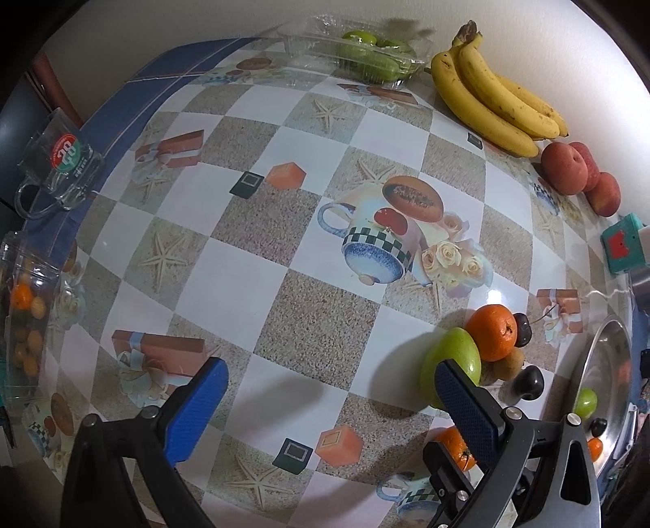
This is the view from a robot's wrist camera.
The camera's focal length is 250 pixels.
green fruit (x, y) = column 451, row 347
lens-to-point at column 193, row 202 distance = 17.6 cm
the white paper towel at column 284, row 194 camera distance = no white paper towel in view
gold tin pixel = gold tin not visible
Distance (the point at column 301, row 447, the point at column 454, row 126) = 33.7 cm
